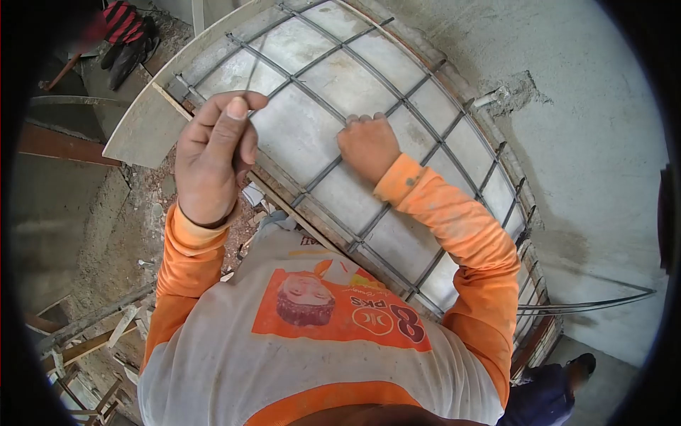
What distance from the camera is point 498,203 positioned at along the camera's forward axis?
18.69 inches

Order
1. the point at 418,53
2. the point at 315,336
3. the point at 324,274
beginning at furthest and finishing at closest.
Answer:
1. the point at 418,53
2. the point at 324,274
3. the point at 315,336

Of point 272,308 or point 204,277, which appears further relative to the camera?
point 204,277

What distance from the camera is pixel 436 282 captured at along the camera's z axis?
442mm

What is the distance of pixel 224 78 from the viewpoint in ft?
1.011

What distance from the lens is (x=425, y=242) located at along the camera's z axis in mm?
422

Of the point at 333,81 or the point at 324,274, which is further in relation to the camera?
the point at 333,81

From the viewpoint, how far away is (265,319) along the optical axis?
0.530 feet

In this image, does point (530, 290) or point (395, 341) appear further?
point (530, 290)

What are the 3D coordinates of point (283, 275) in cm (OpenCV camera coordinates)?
(-6.6, 6.2, 22.9)

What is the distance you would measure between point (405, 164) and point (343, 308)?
0.587ft

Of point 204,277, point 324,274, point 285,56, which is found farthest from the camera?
point 285,56

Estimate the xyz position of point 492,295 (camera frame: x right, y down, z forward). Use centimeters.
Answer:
(18.2, 9.3, 20.9)

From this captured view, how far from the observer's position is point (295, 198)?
352 millimetres

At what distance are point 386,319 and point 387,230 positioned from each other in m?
0.218

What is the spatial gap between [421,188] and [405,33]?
467 mm

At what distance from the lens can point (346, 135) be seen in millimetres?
276

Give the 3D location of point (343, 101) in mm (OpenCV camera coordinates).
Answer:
(-1, -220, 366)

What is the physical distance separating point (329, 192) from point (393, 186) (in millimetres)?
143

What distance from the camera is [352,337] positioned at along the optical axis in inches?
6.53

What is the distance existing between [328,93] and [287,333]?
38.4 centimetres

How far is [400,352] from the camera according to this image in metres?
0.163

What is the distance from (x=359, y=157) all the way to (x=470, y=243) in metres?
0.179
